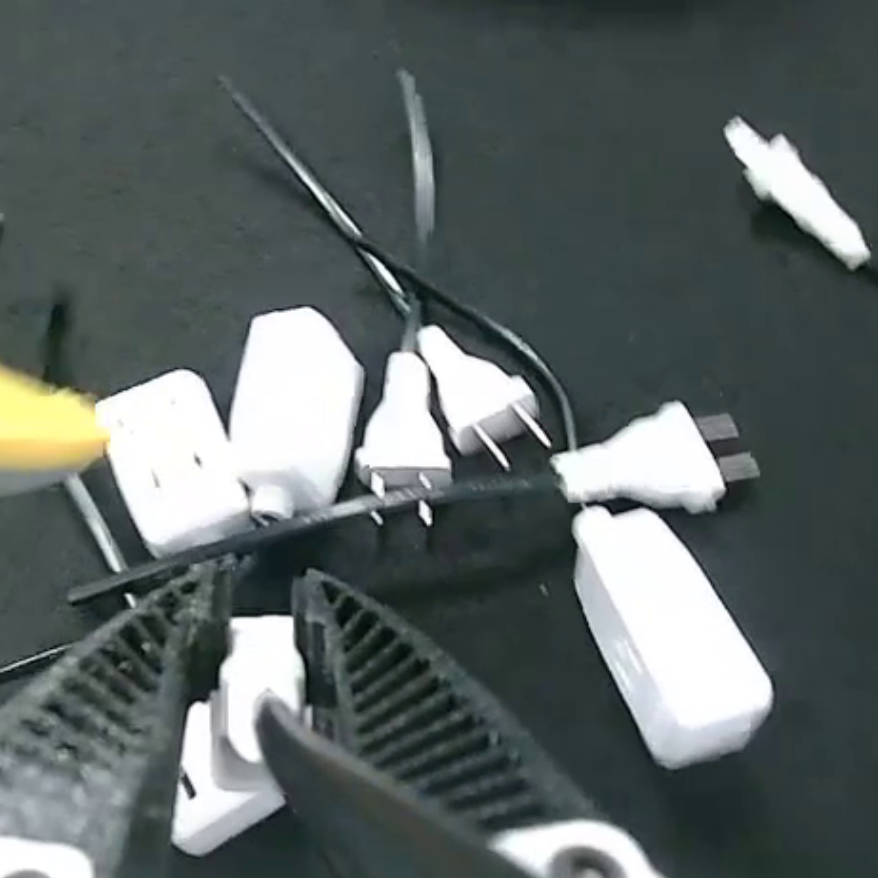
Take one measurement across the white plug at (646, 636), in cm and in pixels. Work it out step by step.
Physical size ~ 2.9 cm
Edges: (605, 657), (721, 600)
Apparent size = sqrt((721 - 605)**2 + (657 - 600)**2) = 129 px
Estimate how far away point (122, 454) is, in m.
0.225
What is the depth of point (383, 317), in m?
0.257
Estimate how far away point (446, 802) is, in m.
0.085
